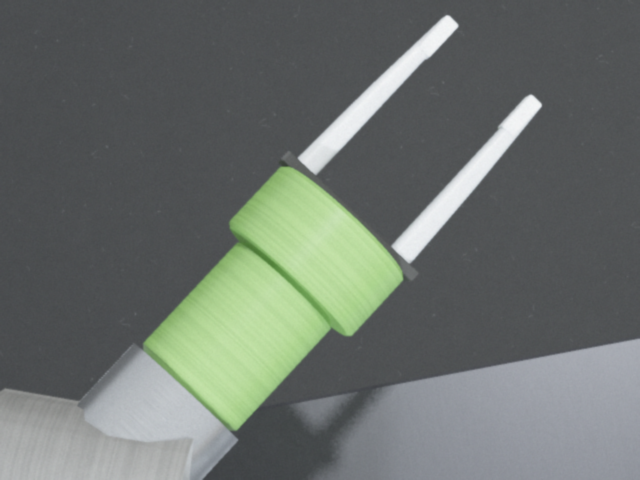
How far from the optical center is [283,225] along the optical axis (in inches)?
41.27

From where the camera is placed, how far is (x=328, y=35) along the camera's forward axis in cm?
207.3

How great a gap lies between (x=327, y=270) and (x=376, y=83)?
0.338ft

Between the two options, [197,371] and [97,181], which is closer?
[197,371]

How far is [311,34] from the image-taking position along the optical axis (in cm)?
207.4

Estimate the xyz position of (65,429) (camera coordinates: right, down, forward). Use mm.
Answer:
(-119, 89, 1038)

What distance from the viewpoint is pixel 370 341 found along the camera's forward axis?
202.6 cm

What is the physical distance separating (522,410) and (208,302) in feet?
1.04

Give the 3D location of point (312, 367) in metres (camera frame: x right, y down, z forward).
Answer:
(-0.007, 0.116, 2.025)

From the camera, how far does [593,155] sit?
204.4cm

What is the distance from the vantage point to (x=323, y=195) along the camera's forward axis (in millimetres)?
1049

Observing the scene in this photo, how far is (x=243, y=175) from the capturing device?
6.744 ft

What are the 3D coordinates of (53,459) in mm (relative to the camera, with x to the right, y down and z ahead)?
(-123, 102, 1028)

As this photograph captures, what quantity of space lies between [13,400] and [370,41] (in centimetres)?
106.8

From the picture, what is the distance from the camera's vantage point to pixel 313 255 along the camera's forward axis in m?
1.04

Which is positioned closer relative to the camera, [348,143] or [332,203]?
[332,203]

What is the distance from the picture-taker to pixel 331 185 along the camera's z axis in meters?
2.05

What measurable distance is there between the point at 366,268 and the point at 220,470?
0.985 feet

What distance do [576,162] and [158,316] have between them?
1.345 feet

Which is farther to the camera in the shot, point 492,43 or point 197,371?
point 492,43

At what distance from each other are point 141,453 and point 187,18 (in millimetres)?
1095
